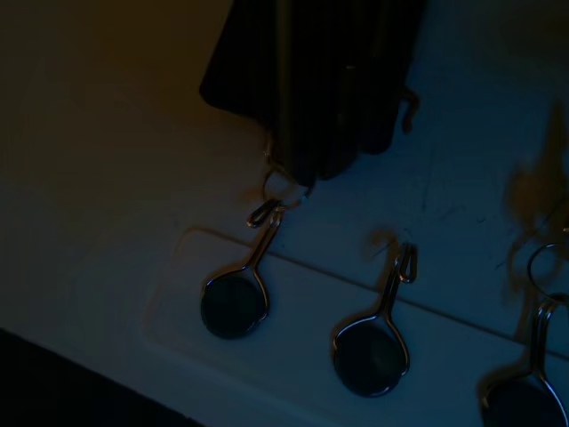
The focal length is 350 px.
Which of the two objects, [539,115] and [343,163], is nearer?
[343,163]

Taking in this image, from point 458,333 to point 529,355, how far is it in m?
0.019

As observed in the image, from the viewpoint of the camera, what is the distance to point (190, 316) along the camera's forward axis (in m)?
0.109

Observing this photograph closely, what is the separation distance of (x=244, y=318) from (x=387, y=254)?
0.157 feet

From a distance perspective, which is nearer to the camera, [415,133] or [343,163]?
[343,163]

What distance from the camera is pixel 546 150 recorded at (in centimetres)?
11.3

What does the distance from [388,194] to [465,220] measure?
2.5cm

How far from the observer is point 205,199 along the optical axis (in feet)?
0.390

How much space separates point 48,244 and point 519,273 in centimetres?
15.2

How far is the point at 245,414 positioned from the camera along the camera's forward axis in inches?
3.93

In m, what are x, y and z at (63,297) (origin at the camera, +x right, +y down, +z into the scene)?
(-0.072, 0.025, 0.114)

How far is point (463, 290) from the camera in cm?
10.5

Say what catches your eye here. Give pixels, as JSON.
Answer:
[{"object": "small metal ring", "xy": [283, 187]}]

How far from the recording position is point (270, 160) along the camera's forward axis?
4.70 inches

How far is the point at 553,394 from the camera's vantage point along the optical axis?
0.091 meters

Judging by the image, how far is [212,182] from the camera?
120 mm

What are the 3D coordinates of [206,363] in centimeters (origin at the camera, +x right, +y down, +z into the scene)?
(-2.4, 4.3, 10.5)
